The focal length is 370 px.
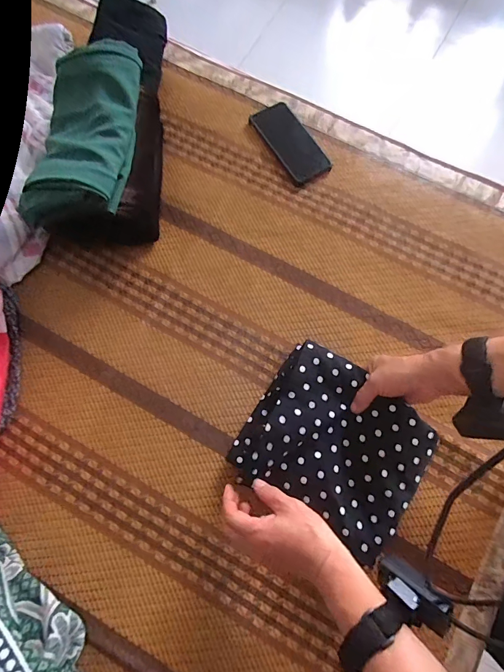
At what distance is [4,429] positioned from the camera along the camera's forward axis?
54.3cm

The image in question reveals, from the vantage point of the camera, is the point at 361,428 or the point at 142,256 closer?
the point at 361,428

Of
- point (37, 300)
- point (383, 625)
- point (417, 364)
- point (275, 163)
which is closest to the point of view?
point (383, 625)

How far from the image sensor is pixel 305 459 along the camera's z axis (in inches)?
19.06

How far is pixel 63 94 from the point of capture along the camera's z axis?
1.777 feet

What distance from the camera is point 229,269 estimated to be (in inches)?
23.93

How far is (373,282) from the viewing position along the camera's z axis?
1.960 ft

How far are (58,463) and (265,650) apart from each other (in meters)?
0.370

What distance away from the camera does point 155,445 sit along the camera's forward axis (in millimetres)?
535

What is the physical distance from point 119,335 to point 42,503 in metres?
0.256

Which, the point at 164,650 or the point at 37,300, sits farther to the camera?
the point at 37,300

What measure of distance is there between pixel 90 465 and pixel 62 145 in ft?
1.461

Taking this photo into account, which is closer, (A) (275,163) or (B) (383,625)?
(B) (383,625)

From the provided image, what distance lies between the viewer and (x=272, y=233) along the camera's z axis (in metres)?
0.618

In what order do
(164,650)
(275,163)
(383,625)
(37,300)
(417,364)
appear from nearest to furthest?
(383,625)
(417,364)
(164,650)
(37,300)
(275,163)

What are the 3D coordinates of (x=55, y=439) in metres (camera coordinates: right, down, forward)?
(-0.286, 0.150, 0.541)

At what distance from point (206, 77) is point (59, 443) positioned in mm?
708

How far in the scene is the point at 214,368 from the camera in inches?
22.17

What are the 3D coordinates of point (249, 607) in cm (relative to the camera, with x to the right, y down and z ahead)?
(-0.3, 35.3, 48.4)

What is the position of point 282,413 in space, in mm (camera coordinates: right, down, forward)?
(39, 99, 476)

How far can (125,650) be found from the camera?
0.472 m

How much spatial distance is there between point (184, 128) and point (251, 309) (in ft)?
1.227

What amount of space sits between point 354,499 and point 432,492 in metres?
0.125
